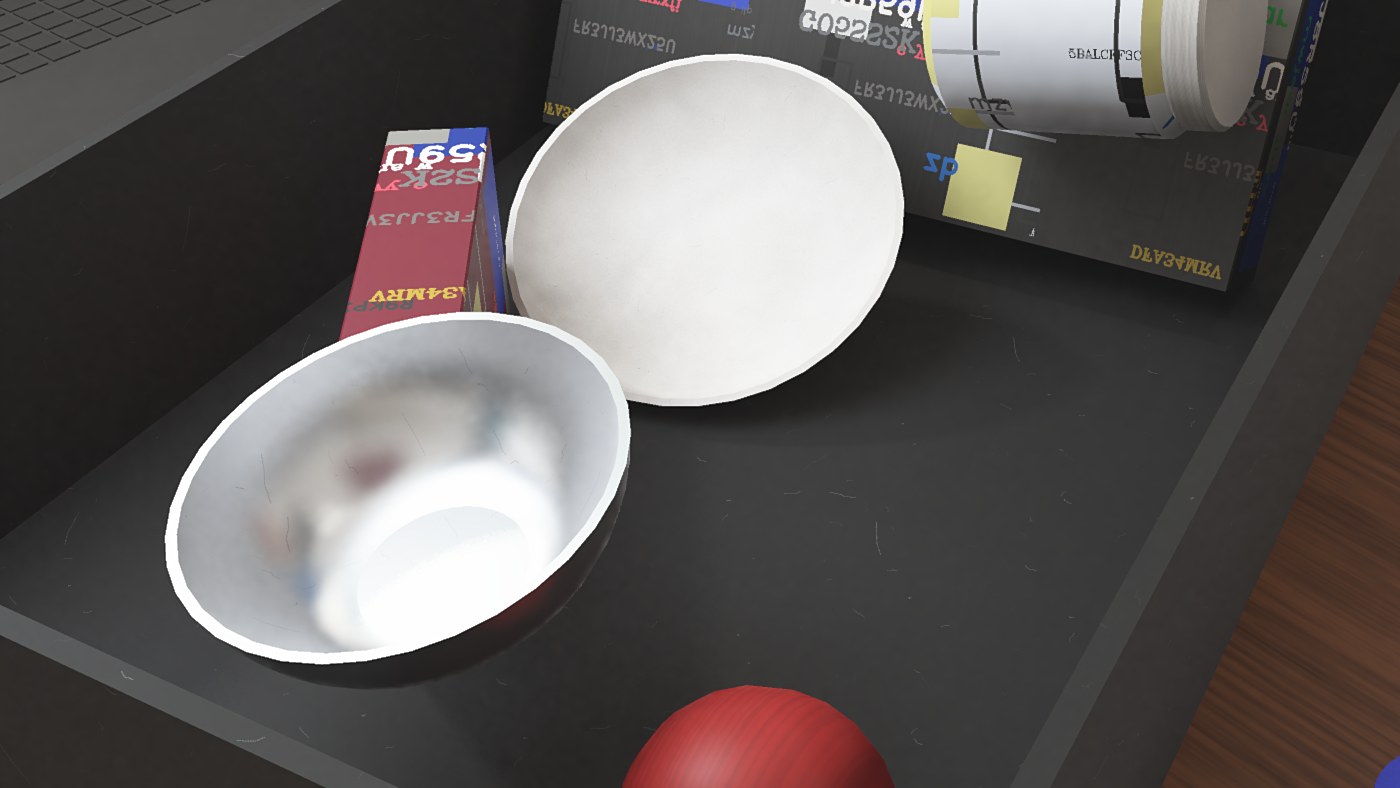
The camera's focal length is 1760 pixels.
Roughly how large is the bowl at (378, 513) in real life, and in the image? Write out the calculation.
Real span ≈ 12.5 cm
Endpoints: (174, 586), (629, 426)
Span in pixels = √((629 - 174)² + (586 - 426)²) = 482 px
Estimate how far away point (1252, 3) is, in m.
0.631
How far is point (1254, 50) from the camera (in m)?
0.641
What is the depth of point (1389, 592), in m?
0.583
